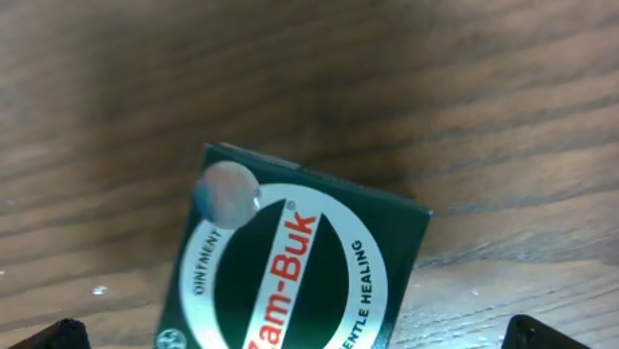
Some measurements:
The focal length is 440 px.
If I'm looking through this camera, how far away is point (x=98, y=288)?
0.144 m
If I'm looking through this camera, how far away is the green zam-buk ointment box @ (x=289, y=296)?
0.114 m
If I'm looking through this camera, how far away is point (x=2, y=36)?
0.143 m
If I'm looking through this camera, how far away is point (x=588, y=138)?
0.133 m
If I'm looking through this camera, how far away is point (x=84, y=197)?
0.143 m
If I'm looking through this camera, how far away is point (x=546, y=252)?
0.135 m
